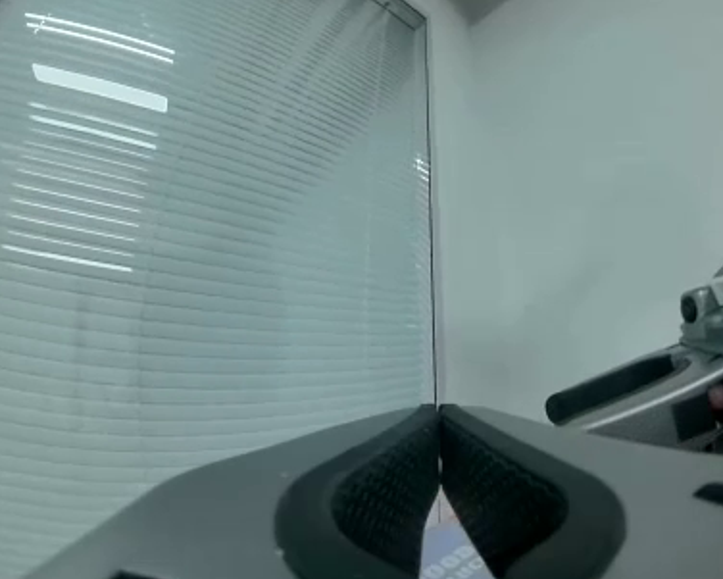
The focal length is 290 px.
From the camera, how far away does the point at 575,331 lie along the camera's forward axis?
0.600 m

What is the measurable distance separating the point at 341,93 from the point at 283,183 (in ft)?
0.937

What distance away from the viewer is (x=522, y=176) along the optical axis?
75.2 centimetres

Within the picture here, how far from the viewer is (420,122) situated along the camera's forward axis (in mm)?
715

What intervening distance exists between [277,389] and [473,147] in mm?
861

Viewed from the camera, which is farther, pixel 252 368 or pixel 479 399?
pixel 479 399

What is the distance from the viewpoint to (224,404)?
42.4cm

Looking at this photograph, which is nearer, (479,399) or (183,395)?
(183,395)

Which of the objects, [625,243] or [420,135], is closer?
[625,243]

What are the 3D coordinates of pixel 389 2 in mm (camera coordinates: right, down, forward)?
(37, -966, 726)

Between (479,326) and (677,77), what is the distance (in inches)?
34.58

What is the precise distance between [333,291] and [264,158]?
0.270 metres

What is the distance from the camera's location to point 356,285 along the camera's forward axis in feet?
1.853

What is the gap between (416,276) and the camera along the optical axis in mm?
641

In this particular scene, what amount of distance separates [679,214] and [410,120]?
0.725 metres

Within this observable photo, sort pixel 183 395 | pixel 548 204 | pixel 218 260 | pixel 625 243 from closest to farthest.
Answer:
pixel 183 395
pixel 218 260
pixel 625 243
pixel 548 204

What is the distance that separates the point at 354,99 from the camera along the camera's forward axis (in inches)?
24.26

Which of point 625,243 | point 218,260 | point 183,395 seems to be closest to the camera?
point 183,395

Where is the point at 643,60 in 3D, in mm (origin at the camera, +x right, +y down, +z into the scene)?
(737, -638, 411)

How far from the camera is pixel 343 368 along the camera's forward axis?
0.531 m

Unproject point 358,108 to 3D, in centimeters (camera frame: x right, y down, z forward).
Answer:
(-2.3, -42.3, 61.8)

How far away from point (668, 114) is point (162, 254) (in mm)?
1098

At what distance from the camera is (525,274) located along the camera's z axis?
0.729 m
